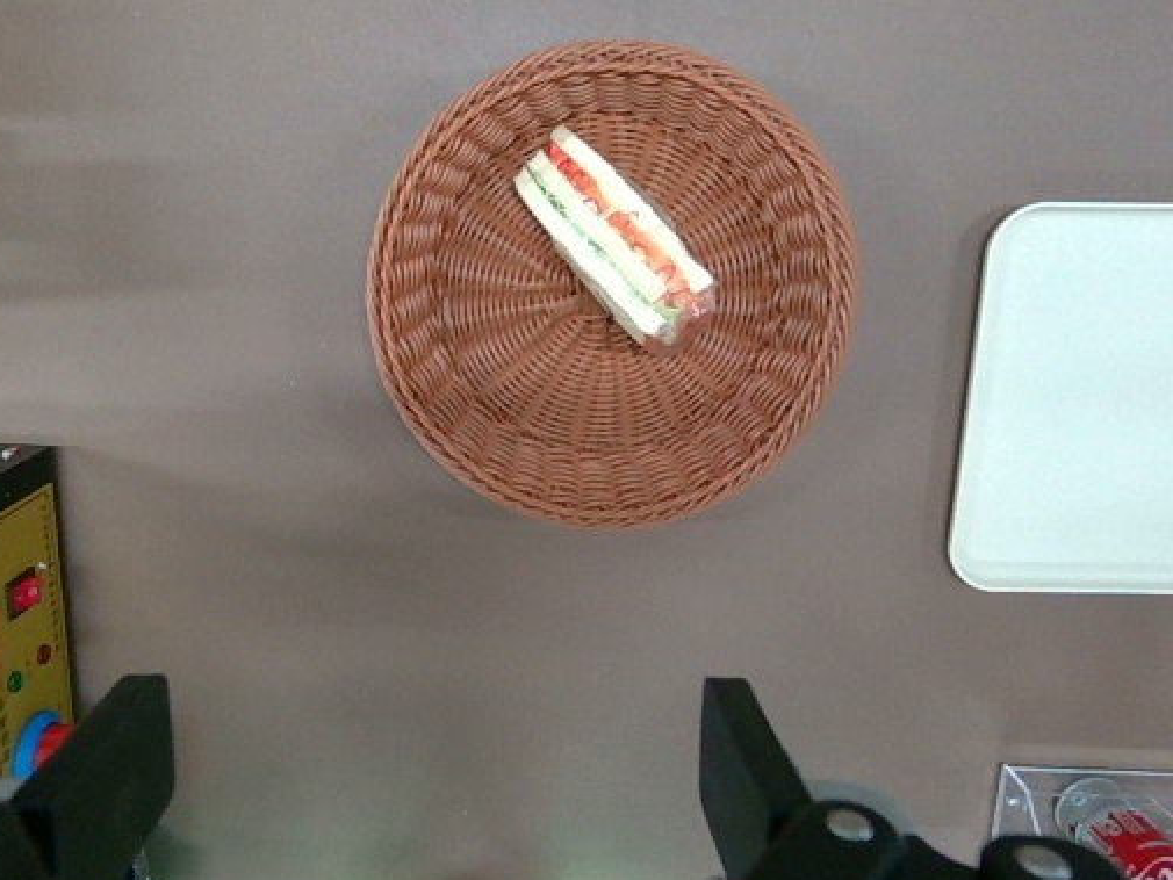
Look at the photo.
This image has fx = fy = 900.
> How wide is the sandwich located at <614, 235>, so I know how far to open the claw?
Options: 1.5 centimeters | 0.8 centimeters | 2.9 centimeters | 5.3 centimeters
5.3 centimeters
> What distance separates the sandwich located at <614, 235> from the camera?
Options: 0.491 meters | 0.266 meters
0.491 meters
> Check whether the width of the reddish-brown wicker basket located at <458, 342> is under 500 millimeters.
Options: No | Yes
Yes
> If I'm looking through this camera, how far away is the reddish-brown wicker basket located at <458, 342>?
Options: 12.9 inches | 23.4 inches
23.4 inches
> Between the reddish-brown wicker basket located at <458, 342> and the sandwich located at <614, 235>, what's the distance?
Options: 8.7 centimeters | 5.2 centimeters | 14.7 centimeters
14.7 centimeters
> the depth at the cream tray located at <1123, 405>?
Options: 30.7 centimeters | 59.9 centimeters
59.9 centimeters
